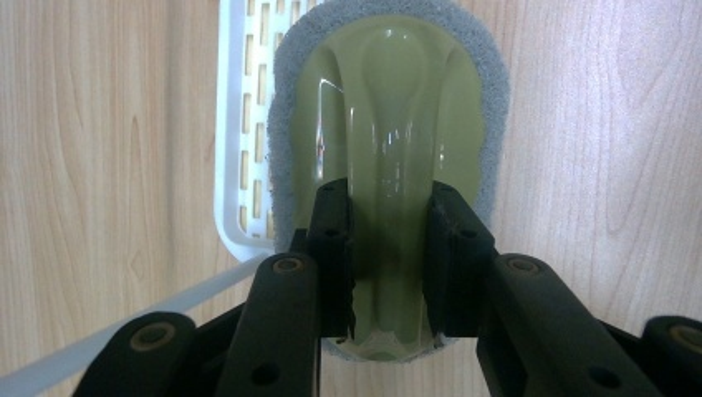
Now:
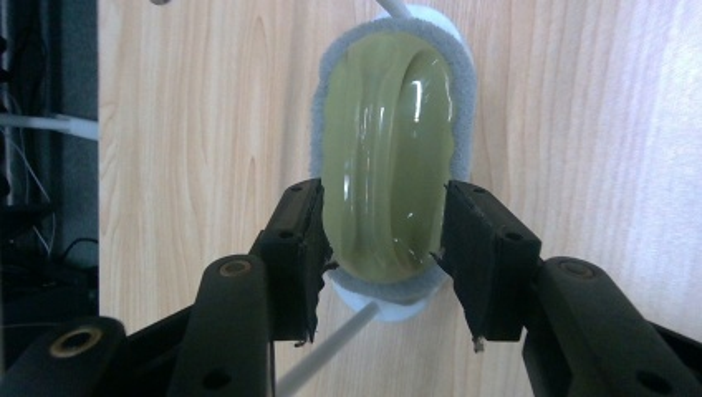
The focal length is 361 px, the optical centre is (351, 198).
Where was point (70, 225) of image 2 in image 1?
out of view
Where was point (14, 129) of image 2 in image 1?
out of view
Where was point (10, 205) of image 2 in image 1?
out of view
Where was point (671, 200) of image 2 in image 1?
[537, 128]
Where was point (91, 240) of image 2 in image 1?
out of view
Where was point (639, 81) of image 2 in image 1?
[504, 14]
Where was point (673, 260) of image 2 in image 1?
[542, 185]
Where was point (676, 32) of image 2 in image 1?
out of view
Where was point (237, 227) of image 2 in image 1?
[123, 196]
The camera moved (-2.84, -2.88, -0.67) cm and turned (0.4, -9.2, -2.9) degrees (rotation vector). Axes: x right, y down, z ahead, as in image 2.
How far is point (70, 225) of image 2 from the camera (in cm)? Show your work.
In image 1: out of view, so can't triangulate
Depth ≈ 123.6 cm
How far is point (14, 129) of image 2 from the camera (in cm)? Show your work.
In image 1: out of view, so can't triangulate
Depth ≈ 120.4 cm
